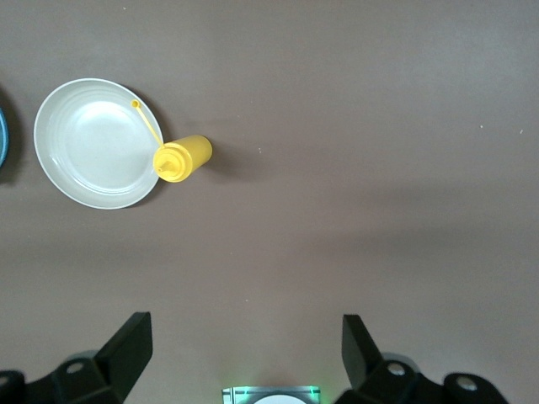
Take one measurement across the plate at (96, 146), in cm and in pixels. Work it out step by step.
Real size ≈ 19.9 cm
Edges: (90, 206), (103, 80)
Size in pixels = √((103 − 90)² + (206 − 80)²) = 127 px
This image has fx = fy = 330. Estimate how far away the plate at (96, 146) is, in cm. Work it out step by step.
Depth = focal length × real size ÷ size in pixels = 330 × 19.9 ÷ 127 = 51.7 cm
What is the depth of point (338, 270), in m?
0.58
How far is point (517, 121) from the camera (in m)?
0.51
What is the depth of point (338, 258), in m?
0.57
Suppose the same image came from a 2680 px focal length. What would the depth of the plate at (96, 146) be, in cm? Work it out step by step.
Depth = focal length × real size ÷ size in pixels = 2680 × 19.9 ÷ 127 = 419.9 cm
